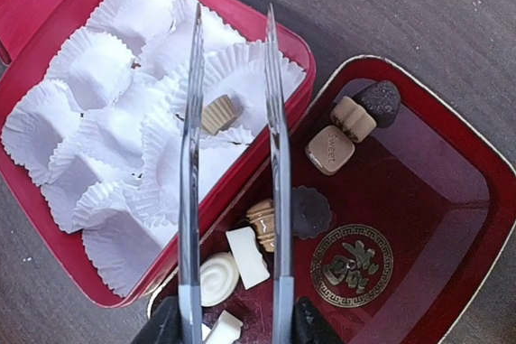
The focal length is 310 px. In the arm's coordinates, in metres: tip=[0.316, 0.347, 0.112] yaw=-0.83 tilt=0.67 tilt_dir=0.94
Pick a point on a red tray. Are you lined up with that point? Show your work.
Red tray: pixel (424, 184)
Spot straight below the gripper: (258, 273)
Error right in the picture ≈ 0.113 m
Error up in the picture ≈ 0.047 m
Picture right, in the arm's axes = (cos(yaw), sin(yaw)) = (cos(-0.83), sin(-0.83)) = (0.675, -0.738)
Picture up, in the arm's axes = (-sin(yaw), cos(yaw)) = (0.738, 0.675)
Move = error right · picture right + error up · picture up = 0.113 · (0.675, -0.738) + 0.047 · (0.738, 0.675) = (0.111, -0.052) m
New position = tip + move = (0.316, 0.347) + (0.111, -0.052) = (0.427, 0.295) m
Length of the move = √(0.111² + (-0.052)²) = 0.123 m
Lined up (within 0.02 m)? 0.123 ≥ 0.02, so no
